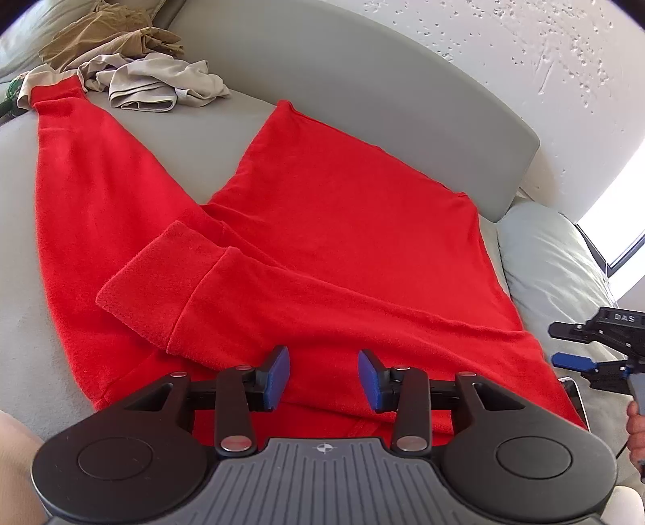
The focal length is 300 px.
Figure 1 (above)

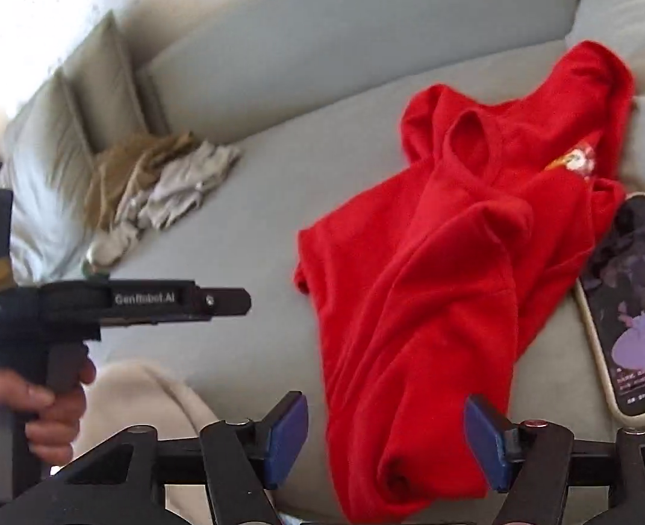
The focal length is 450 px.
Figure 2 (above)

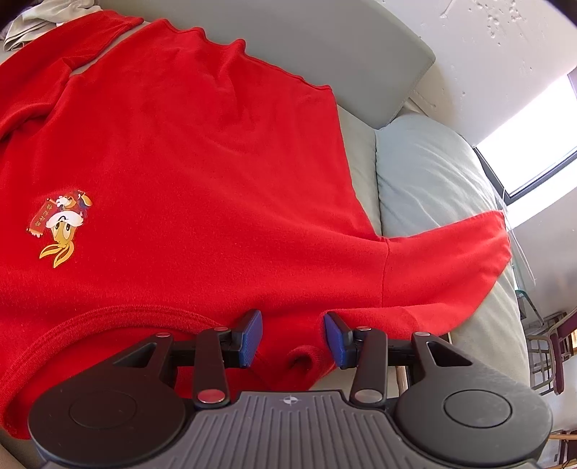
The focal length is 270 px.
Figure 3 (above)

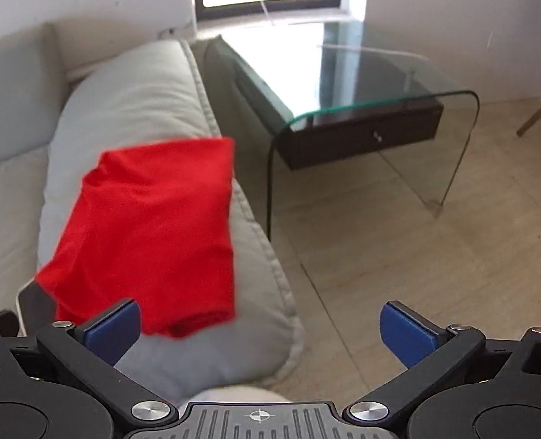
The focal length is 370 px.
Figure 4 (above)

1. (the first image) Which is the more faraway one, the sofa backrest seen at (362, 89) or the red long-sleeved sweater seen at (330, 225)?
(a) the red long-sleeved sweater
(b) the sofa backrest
(b)
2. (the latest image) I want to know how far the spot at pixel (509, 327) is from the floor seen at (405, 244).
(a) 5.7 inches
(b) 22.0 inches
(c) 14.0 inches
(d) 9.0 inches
(c)
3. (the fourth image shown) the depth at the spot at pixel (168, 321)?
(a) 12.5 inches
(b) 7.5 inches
(a)
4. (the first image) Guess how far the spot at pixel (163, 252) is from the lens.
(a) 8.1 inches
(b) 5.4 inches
(b)
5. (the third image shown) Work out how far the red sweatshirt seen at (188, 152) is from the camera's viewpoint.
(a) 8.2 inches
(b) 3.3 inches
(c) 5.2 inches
(a)
